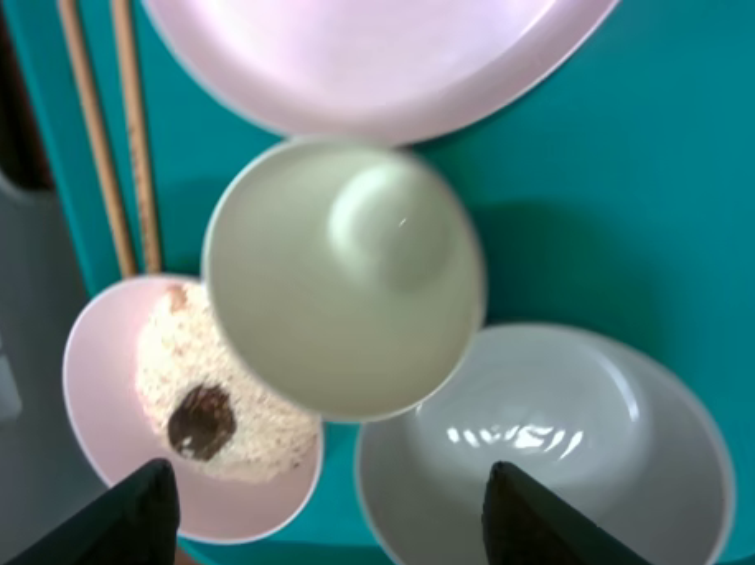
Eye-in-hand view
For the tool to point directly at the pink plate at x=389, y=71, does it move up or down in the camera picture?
up
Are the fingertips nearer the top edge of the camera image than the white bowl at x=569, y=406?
no
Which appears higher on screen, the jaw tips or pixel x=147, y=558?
the jaw tips
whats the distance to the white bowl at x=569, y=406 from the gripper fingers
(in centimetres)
15.4
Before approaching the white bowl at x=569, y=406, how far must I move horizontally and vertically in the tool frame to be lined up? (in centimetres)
right 9.6, down 5.9
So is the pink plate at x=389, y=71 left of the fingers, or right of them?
right
